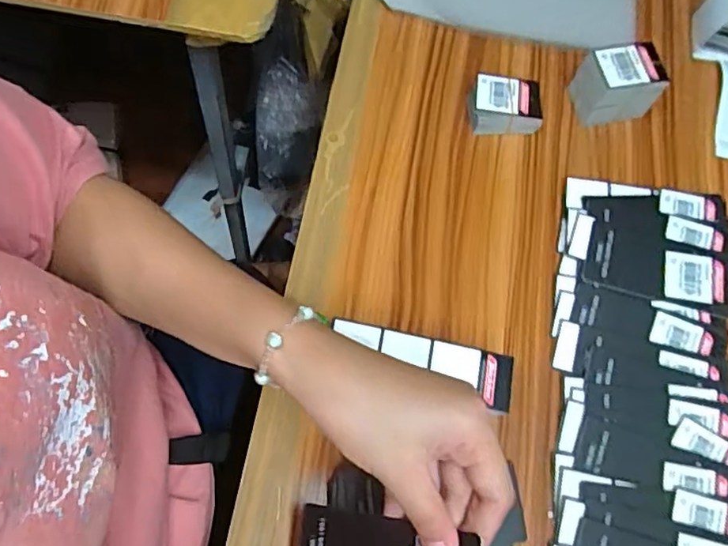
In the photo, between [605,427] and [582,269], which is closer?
[605,427]

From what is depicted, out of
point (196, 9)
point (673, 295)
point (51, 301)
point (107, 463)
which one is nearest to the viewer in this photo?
point (51, 301)

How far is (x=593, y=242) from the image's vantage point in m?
0.458

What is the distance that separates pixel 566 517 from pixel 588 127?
0.311 meters

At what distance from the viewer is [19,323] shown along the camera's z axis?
0.225m

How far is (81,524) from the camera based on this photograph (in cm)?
25.1

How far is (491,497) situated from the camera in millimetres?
266

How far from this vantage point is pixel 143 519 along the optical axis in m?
0.358

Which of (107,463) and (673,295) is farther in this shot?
(673,295)

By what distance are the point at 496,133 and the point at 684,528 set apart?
310 millimetres

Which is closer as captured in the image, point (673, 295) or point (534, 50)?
point (673, 295)

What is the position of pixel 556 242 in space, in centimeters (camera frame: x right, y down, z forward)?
(14.5, -2.3, 46.5)

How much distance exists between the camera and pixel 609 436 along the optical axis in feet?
1.320

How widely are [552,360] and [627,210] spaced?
137mm

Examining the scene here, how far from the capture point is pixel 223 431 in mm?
478

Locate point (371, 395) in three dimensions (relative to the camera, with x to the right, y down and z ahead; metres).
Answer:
(0.003, 0.057, 0.269)

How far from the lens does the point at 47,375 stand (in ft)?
0.755

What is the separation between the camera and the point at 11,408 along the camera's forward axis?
0.211 m

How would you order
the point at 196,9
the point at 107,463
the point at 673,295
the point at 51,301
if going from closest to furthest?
1. the point at 51,301
2. the point at 107,463
3. the point at 673,295
4. the point at 196,9

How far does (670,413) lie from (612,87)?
243 mm

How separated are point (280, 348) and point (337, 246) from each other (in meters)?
0.176

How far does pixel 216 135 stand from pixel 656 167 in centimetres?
49.1

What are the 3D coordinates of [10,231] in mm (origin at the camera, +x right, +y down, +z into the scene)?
(-183, -21, 279)
